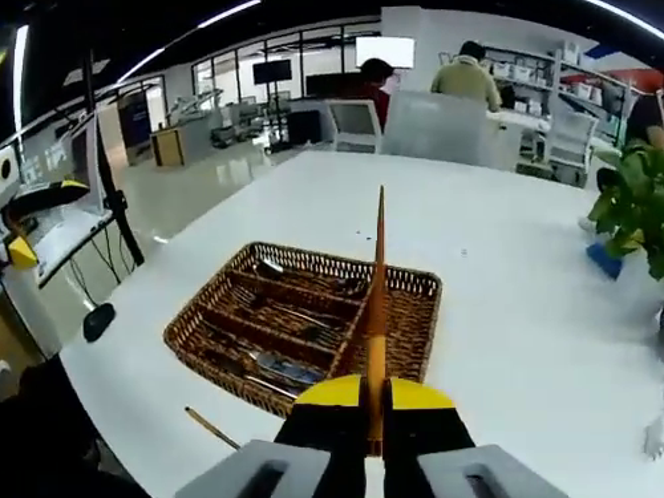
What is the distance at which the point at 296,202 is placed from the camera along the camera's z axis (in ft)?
2.50

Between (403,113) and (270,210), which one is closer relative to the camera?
(270,210)

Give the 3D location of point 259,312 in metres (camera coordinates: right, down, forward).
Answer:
(-0.118, 0.101, 0.431)

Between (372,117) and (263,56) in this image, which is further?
(263,56)

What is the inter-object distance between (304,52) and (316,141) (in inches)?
110.15

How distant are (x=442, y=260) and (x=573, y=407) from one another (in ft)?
1.15

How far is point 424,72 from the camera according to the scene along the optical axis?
4.42 m

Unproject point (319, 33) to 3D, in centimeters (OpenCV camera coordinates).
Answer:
(-49.1, -488.1, 501.0)

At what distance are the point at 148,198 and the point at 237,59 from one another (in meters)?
4.12

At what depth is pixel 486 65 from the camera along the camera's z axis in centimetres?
356.7

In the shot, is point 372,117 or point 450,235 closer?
point 450,235

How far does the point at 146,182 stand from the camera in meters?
4.32

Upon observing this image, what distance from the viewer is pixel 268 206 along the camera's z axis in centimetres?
76.5

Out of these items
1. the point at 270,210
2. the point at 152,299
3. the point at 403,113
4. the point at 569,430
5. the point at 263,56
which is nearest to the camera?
the point at 569,430

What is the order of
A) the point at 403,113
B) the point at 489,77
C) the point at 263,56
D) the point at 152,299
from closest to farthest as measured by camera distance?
the point at 152,299, the point at 403,113, the point at 489,77, the point at 263,56

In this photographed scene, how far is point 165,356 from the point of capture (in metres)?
0.37

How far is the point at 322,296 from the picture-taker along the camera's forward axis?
0.40 m

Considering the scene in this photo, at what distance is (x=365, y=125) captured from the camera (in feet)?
6.62

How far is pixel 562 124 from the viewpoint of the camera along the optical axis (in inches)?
63.81

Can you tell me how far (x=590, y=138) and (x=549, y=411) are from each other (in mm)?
2674

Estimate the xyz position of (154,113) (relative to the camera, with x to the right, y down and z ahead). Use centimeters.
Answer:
(-442.5, -320.5, 520.0)

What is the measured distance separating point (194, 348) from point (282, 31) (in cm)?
715.5

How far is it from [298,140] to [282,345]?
4794mm
